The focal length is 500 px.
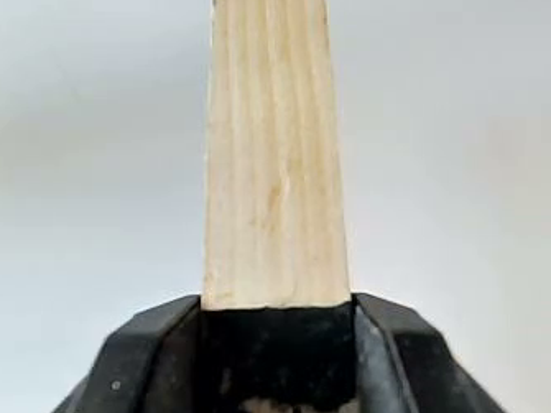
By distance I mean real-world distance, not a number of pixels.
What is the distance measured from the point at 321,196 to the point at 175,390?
1.87 inches

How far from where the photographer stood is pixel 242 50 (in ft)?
0.409

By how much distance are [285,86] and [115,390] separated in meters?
0.078

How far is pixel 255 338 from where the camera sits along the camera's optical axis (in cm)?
8.7

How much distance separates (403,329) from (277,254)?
0.031 metres

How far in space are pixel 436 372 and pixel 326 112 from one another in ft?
0.216

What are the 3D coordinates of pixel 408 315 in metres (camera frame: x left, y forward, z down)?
(-0.022, 0.079, 0.018)

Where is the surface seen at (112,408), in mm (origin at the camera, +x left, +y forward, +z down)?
(20, 61, 25)

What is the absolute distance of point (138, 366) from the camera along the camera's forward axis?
6.6 cm

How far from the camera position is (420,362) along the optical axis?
65mm

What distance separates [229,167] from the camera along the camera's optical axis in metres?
0.107

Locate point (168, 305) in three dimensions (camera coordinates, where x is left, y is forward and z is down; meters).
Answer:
(0.019, 0.089, 0.018)

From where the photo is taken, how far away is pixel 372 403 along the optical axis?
0.235 feet

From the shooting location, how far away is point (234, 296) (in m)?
0.090

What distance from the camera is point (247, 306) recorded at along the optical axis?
0.290ft

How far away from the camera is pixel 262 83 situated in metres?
0.119
